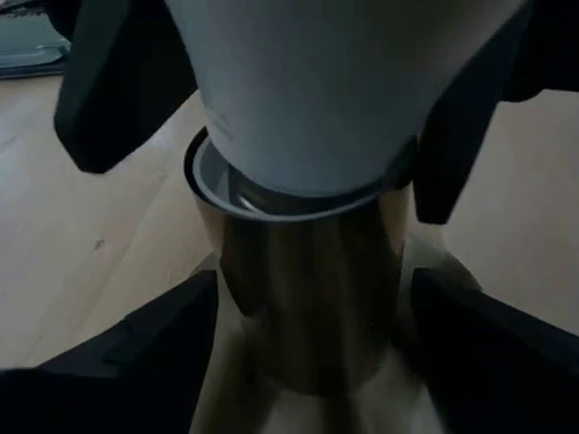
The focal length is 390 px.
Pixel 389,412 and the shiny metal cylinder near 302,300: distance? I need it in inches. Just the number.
1.9
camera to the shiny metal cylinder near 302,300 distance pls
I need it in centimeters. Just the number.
8.6
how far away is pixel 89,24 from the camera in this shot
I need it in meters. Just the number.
0.068
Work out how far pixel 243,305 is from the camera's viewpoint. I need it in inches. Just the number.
3.9
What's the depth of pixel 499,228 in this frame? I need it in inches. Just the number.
5.9
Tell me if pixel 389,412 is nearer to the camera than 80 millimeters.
no
